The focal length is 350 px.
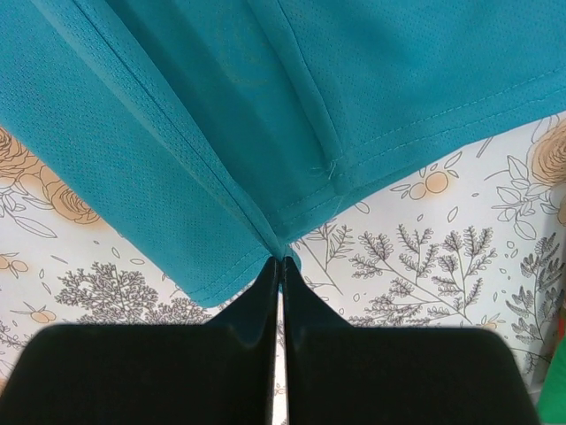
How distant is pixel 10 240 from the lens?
7.07 inches

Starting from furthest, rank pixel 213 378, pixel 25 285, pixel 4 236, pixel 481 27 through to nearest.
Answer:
pixel 25 285, pixel 4 236, pixel 481 27, pixel 213 378

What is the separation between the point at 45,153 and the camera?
13.8 cm

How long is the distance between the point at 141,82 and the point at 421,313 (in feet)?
0.70

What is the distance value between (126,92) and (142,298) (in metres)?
0.13

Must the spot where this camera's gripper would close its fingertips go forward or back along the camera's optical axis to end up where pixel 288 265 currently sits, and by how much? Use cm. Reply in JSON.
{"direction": "back", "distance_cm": 2.2}

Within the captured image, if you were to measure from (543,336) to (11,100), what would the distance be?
13.59 inches

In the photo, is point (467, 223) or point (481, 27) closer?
point (481, 27)

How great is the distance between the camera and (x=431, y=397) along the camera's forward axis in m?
0.03

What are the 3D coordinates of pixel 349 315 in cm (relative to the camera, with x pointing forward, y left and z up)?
(22.9, -4.4, -6.5)

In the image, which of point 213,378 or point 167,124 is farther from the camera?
point 167,124

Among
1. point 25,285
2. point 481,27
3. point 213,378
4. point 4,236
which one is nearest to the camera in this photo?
point 213,378

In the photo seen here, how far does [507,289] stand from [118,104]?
244mm

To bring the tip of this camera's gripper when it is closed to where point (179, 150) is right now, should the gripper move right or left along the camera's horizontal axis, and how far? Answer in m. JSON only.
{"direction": "left", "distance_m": 0.038}

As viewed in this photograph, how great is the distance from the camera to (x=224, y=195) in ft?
0.46

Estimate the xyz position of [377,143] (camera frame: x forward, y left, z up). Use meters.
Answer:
(0.146, -0.040, 0.031)

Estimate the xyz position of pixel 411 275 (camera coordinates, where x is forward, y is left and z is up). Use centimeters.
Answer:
(21.0, -7.8, -3.6)

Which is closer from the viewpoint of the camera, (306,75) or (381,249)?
(306,75)

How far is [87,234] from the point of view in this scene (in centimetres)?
18.0

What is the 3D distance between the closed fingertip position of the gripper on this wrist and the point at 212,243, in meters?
0.04

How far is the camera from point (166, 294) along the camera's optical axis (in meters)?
0.21

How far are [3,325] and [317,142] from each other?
227 mm

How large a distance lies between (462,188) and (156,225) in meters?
0.15

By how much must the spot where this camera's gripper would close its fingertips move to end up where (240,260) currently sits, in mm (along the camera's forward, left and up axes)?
(24, 20, -3)

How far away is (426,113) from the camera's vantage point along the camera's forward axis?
0.14 m

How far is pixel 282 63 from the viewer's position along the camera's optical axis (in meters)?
0.13

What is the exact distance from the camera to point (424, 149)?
0.483 feet
